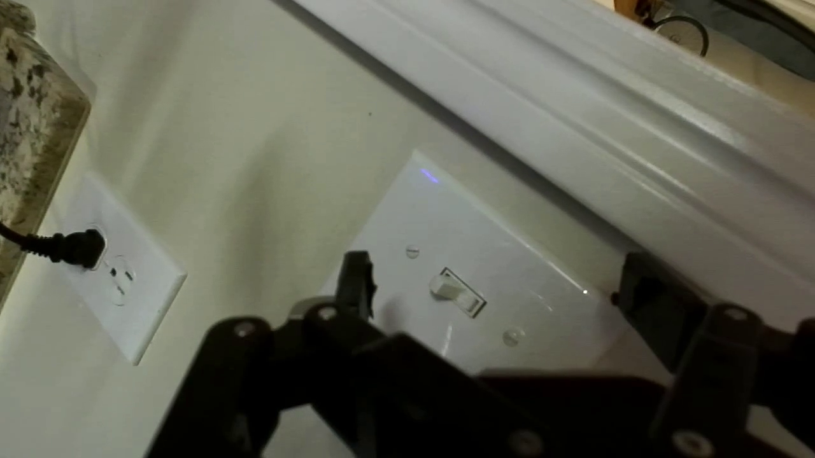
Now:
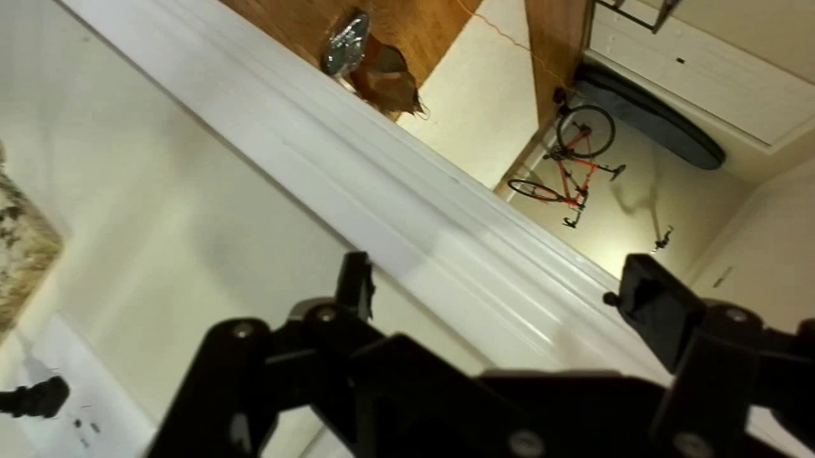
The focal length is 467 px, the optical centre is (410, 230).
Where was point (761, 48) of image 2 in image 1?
out of view
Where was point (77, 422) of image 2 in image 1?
[113, 271]
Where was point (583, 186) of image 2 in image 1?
hidden
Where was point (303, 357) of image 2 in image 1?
on the gripper
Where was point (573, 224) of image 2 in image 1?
hidden
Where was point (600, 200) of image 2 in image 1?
hidden
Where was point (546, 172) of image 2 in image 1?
hidden
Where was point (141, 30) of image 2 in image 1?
out of view
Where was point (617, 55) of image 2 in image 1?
out of view
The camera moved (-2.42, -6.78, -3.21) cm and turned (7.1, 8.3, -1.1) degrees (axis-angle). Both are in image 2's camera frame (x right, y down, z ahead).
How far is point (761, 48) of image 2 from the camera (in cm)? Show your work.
Match in image 1: out of view, so can't triangulate
Estimated depth ≈ 309.0 cm
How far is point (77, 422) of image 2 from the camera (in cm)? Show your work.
Match in image 1: (113, 271)
Lens distortion: small
Corrected for the turn = (113, 271) rotated by (-7.1, -8.3, 1.1) degrees = (-1, 331)
Shift in y = 331 - 422 = -91 px
Pixels from centre = 331 - 230 = 101 px
Depth = (focal length · move down - pixels from centre · move ahead) / shift = (467 · (-6.78) - 101 · (-3.21)) / (-91) = (-3166.26 - (-324.21)) / (-91) = -2842.05 / (-91) = 31.2 cm
